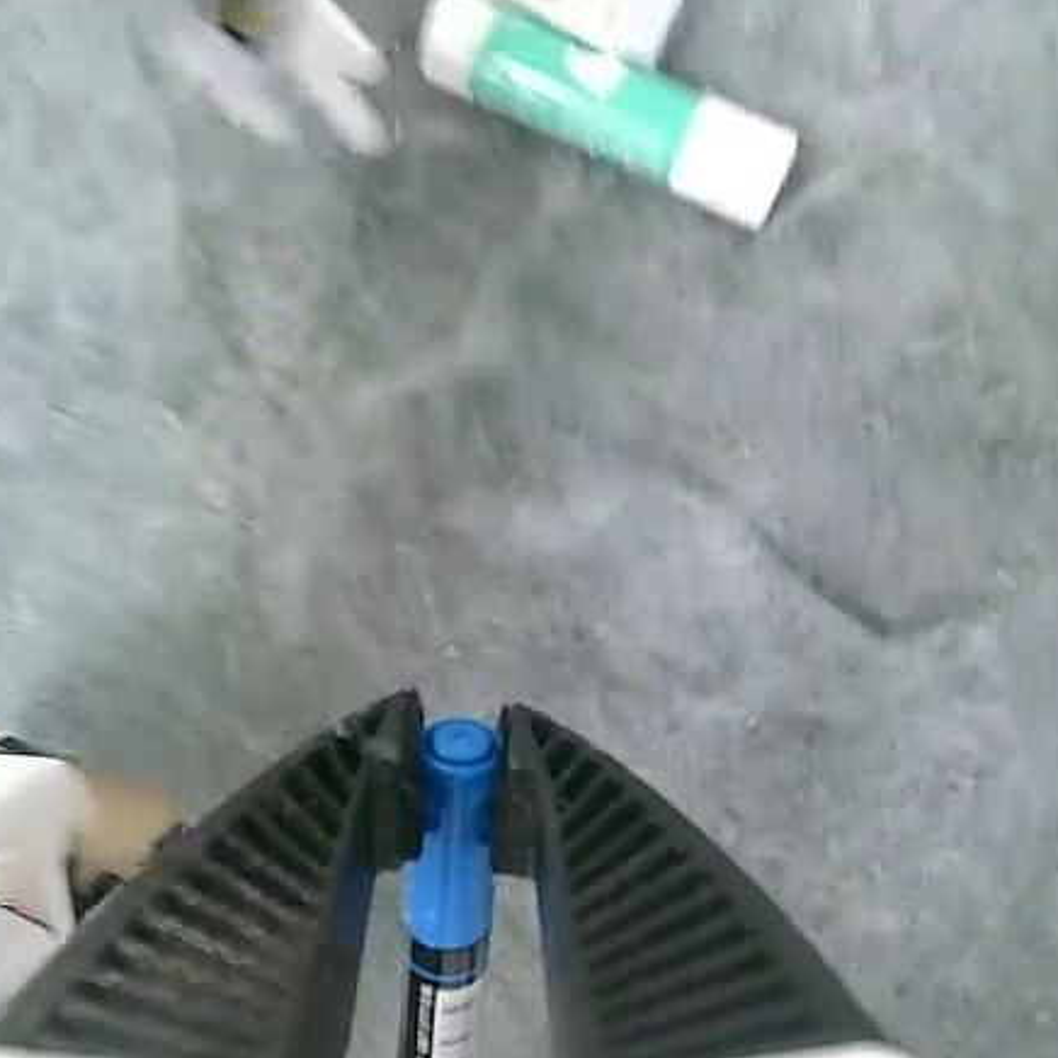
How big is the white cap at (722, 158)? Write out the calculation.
Physical size ≈ 2.3 cm
Endpoints: (685, 142), (783, 185)
Apparent size = √((783 - 685)² + (185 - 142)²) = 107 px
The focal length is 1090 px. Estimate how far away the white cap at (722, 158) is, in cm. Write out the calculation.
Depth = focal length · physical size / apparent size = 1090 · 2.3 / 107 = 23.4 cm
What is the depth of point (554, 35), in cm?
23.8
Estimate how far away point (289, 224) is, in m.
0.265
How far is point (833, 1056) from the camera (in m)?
0.078
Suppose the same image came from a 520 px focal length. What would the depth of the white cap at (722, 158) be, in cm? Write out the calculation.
Depth = focal length · physical size / apparent size = 520 · 2.3 / 107 = 11.2 cm
